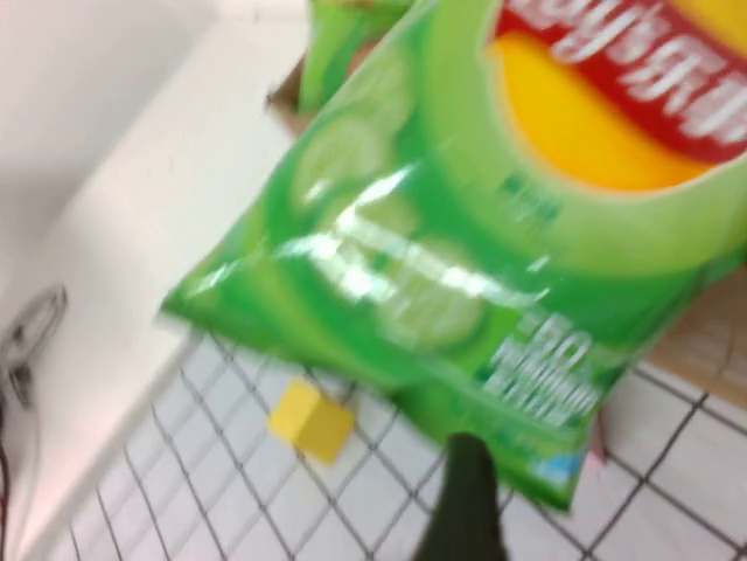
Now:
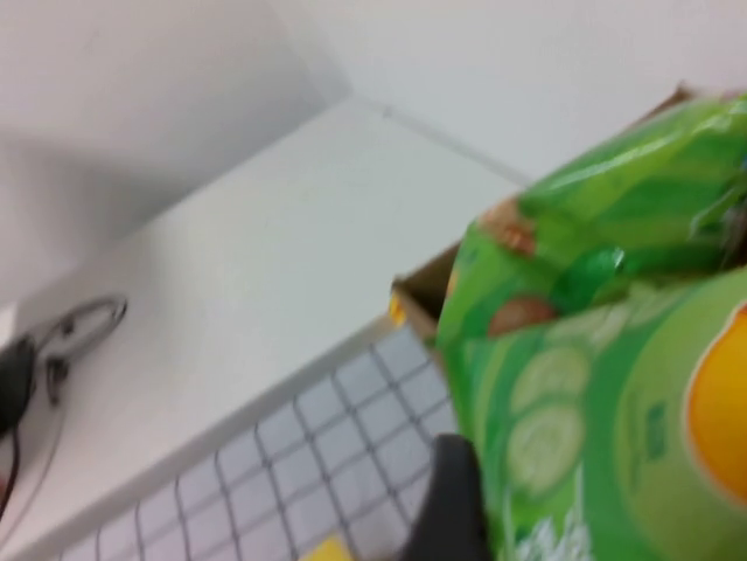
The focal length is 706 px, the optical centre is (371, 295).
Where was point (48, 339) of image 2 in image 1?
[6, 353]
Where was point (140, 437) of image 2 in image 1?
[111, 392]
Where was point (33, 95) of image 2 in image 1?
out of view
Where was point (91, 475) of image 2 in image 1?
[77, 443]
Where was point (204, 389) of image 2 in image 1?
[156, 327]
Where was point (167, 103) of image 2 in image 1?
[38, 90]
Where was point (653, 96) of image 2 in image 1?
out of view
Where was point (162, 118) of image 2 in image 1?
[39, 107]
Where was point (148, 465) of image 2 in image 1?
[125, 411]
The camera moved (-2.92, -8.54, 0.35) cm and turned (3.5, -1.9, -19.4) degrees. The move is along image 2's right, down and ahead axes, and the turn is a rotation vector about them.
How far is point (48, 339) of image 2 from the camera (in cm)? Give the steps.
Same point in image 1: (6, 353)
Lens distortion: small
With the camera's turn undone = (6, 353) rotated by (-3.5, 1.9, 19.4) degrees = (29, 275)
Disparity in y = 275 - 339 = -64 px
Pixels from centre = 275 - 295 = -20 px
Depth = (focal length * move down - pixels from centre * move ahead) / disparity = (706 * (-8.54) - (-20) * 0.35) / (-64) = (-6029.24 - (-7)) / (-64) = -6022.24 / (-64) = 94.1 cm
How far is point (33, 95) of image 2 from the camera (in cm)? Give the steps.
Same point in image 1: out of view, so can't triangulate
Depth by eye ≈ 102.6 cm
